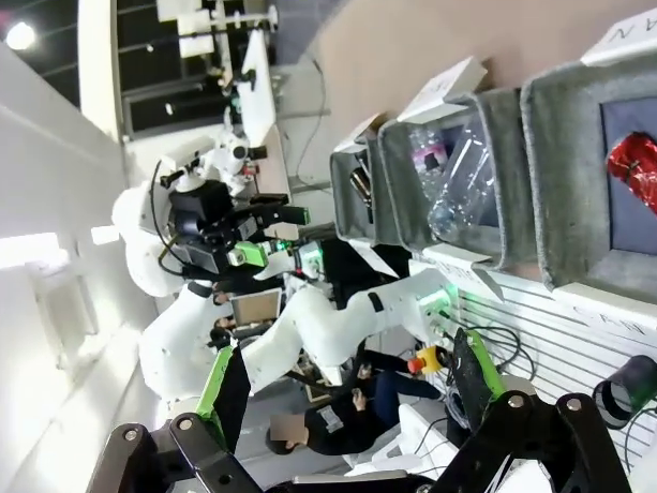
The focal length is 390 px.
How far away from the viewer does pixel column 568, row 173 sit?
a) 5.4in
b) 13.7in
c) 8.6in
b
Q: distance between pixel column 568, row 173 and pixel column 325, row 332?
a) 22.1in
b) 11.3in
a
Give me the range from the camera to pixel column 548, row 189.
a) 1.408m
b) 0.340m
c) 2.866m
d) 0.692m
b
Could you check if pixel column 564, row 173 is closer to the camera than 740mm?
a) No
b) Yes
b
